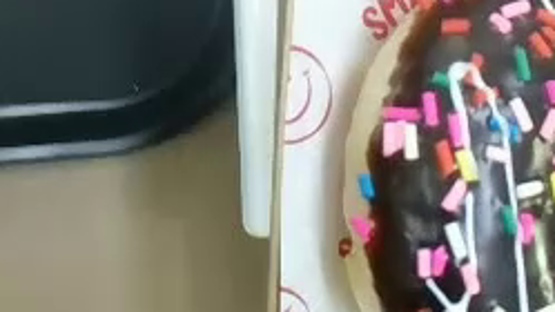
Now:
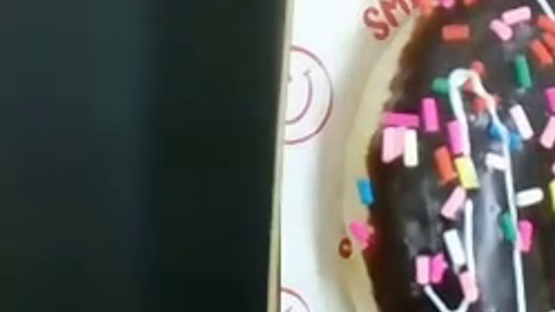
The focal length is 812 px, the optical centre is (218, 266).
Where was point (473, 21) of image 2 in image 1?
moved
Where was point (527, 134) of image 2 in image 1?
moved
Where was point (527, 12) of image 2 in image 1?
moved
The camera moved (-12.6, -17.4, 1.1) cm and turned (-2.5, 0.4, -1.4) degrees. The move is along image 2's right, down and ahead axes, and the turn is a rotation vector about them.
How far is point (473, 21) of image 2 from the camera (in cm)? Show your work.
Match in image 1: it moved, so can't triangulate
Depth ≈ 12.1 cm
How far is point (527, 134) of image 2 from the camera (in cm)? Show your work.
Match in image 1: it moved, so can't triangulate
Depth ≈ 12.0 cm
